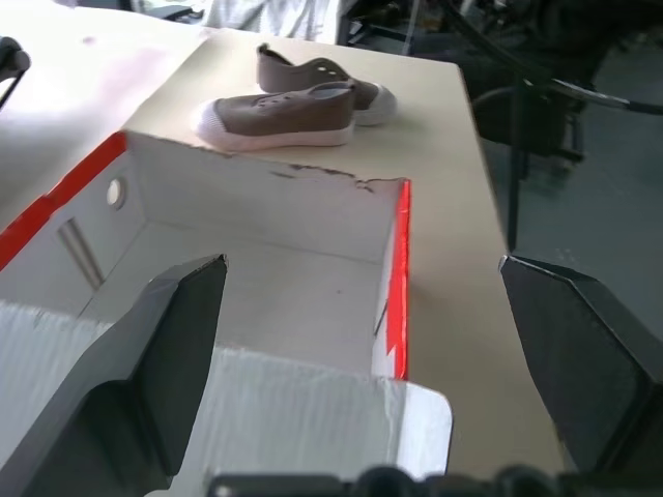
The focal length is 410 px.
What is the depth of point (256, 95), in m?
0.393
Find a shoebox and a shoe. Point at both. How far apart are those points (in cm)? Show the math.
Shoebox: pixel (307, 392), depth ~ 17.0 cm
Shoe: pixel (314, 116), depth ~ 39.5 cm
Gap in the image plane ~ 18.8 cm
Depth gap = 39.5 - 17.0 = 22.5 cm
Total distance = sqrt(gap in the image plane**2 + depth gap**2) = sqrt(18.8**2 + 22.5**2) = 29.3 cm
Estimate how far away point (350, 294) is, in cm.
28.8
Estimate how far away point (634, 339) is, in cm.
6.6
